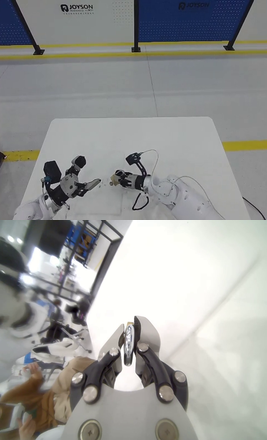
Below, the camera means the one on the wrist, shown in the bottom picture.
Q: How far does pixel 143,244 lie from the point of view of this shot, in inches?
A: About 11.1 inches
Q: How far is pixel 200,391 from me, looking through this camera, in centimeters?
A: About 11.3 centimeters
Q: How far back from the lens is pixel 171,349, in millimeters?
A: About 152 millimeters
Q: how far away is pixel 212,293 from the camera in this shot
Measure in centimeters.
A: About 12.7 centimeters
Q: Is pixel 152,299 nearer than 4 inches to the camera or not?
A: No
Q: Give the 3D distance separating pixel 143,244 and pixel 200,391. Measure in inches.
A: About 14.2 inches
